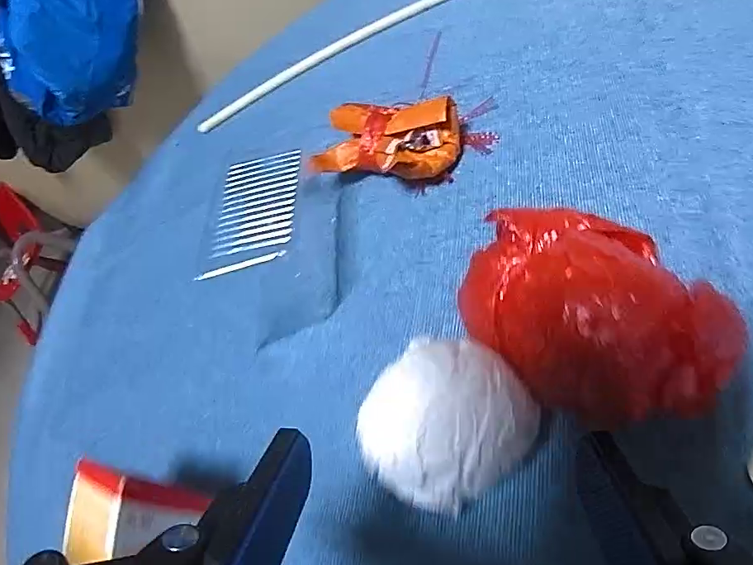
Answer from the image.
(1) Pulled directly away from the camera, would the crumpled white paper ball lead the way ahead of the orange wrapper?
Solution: no
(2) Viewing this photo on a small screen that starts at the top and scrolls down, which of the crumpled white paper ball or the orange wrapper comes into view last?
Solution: the crumpled white paper ball
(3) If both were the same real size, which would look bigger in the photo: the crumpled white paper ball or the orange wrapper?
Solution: the crumpled white paper ball
